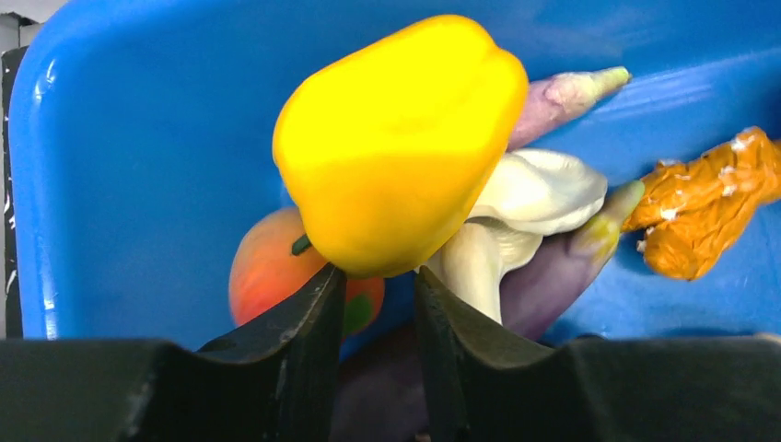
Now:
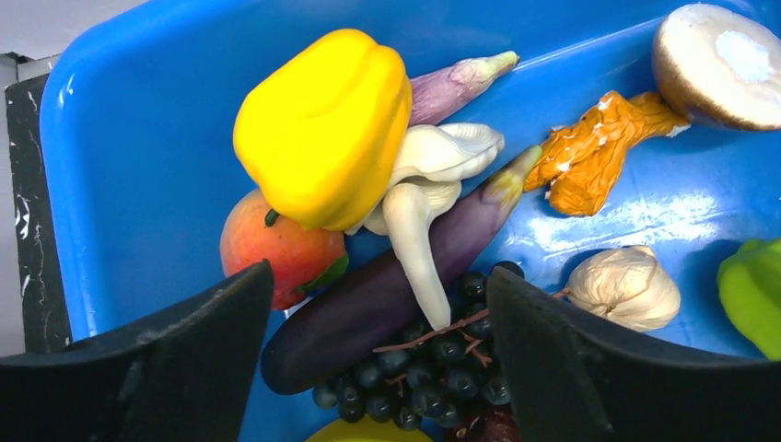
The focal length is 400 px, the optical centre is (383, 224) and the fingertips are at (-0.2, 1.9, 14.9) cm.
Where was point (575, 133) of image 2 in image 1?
[691, 173]
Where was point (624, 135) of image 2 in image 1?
[761, 189]
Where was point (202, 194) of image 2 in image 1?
[215, 204]
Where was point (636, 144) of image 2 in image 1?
[772, 197]
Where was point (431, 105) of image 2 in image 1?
[517, 128]
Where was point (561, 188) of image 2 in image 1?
[662, 241]
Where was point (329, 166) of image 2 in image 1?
[405, 203]
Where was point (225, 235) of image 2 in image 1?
[238, 262]
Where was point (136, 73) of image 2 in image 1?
[138, 59]
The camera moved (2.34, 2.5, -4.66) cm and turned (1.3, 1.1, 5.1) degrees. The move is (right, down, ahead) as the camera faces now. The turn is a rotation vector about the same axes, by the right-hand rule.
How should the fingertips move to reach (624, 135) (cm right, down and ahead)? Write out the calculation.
Same point in image 1: (761, 189)
Lens distortion: small
Without the rotation = (761, 189) rotated by (-1.3, -1.1, -5.1) degrees = (742, 166)
Disparity in x = 742 − 624 = 118 px
Pixels from centre = 742 − 383 = 359 px
Depth = (focal length × move right − pixels from centre × move ahead) ÷ disparity = (400 × 2.34 − 359 × (-4.66)) ÷ 118 = (936 − (-1672.94)) ÷ 118 = 2608.94 ÷ 118 = 22.1 cm
Right of the camera ≈ 13.5 cm
Down from the camera ≈ -5.0 cm
Offset = (right, down, depth) − fingertips = (13.5, -5.0, 22.1) − (-0.2, 1.9, 14.9) = (13.7, -6.9, 7.2) cm
Would the fingertips close on that exact spot? no
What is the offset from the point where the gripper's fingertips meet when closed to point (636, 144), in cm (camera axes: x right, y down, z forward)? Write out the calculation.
Same point in image 1: (772, 197)
Lens distortion: small
Without the rotation = (772, 197) rotated by (-1.3, -1.1, -5.1) degrees = (753, 173)
Disparity in x = 753 − 636 = 117 px
Pixels from centre = 753 − 383 = 370 px
Depth = (focal length × move right − pixels from centre × move ahead) ÷ disparity = (400 × 2.34 − 370 × (-4.66)) ÷ 117 = (936 − (-1724.2)) ÷ 117 = 2660.2 ÷ 117 = 22.7 cm
Right of the camera ≈ 14.6 cm
Down from the camera ≈ -4.6 cm
Offset = (right, down, depth) − fingertips = (14.6, -4.6, 22.7) − (-0.2, 1.9, 14.9) = (14.8, -6.5, 7.8) cm
Would the fingertips close on that exact spot? no
